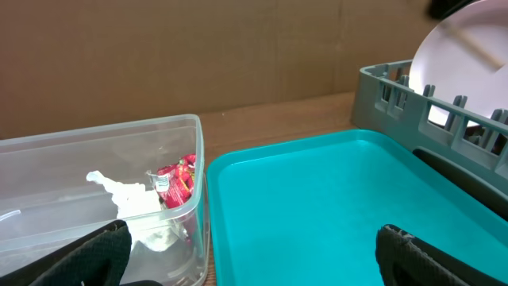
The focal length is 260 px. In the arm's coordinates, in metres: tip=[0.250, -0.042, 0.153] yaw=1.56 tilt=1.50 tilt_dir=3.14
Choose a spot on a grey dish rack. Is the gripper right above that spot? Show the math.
Grey dish rack: at (390, 110)
Going straight down, the gripper lands: below the image
Error right in the image ~ 0.214 m
Error up in the image ~ 0.320 m
Image right, in the arm's axes = (cos(yaw), sin(yaw)) = (cos(1.56), sin(1.56)) = (0.011, 1.000)
Image up, in the arm's axes = (-sin(yaw), cos(yaw)) = (-1.000, 0.011)
Move = error right * image right + error up * image up = 0.214 * (0.011, 1.000) + 0.320 * (-1.000, 0.011) = (-0.318, 0.218) m
Goal = tip + move = (0.250, -0.042) + (-0.318, 0.218) = (-0.068, 0.176) m
Length of the move = sqrt((-0.318)**2 + 0.218**2) = 0.386 m
Lined up (within 0.02 m)? 0.386 >= 0.02, so no
